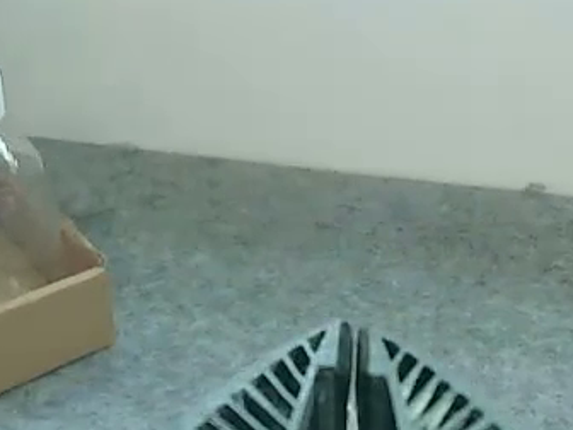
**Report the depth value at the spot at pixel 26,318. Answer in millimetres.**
320 mm

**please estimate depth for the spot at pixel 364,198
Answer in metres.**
0.461 m

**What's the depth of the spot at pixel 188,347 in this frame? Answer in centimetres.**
35.0 cm

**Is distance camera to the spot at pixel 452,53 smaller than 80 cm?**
yes

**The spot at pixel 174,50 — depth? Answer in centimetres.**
48.7 cm

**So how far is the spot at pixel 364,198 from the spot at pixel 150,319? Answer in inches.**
6.0 in

